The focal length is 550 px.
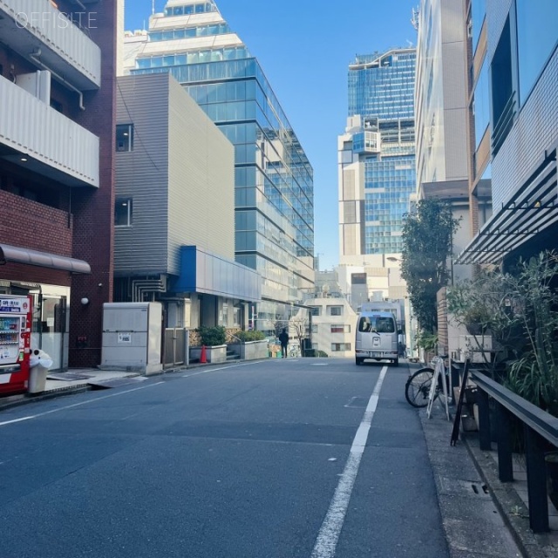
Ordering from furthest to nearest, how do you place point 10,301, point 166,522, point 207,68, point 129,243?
1. point 207,68
2. point 129,243
3. point 10,301
4. point 166,522

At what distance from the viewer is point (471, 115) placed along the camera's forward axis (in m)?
20.8

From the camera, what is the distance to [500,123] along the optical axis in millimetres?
13023

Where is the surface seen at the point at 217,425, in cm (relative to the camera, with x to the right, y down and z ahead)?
(-98, 232, 873)

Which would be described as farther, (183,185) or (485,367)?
(183,185)

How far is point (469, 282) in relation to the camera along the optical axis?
8773 millimetres

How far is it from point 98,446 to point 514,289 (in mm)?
6147

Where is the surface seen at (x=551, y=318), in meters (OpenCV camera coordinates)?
(3.27, 0.48, 6.61)

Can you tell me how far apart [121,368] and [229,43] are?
40529 millimetres

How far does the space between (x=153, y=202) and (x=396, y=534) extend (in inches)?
836

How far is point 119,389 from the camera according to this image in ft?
47.5

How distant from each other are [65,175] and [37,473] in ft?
48.5

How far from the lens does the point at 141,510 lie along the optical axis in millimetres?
4887

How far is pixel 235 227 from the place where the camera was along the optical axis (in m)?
46.7

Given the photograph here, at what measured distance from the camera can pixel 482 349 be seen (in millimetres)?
7746

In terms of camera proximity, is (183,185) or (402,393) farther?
(183,185)

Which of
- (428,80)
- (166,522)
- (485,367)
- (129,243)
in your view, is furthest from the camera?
(428,80)

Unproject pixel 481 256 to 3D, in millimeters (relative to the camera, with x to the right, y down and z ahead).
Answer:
(4780, -524, 12969)

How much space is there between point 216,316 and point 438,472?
24730 mm

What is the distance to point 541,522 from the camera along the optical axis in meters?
4.13

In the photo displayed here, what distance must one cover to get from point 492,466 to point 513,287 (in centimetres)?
260

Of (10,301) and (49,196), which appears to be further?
(49,196)

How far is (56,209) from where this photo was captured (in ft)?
59.7
